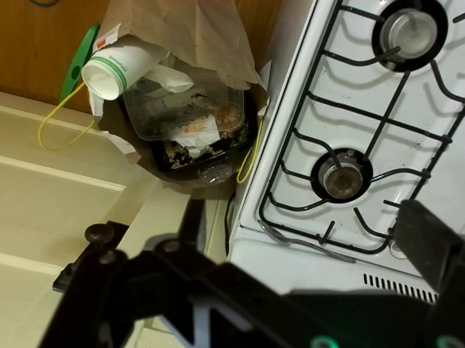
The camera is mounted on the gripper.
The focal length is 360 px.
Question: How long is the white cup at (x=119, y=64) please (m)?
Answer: 0.117

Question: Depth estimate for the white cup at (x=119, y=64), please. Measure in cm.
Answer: 52.5

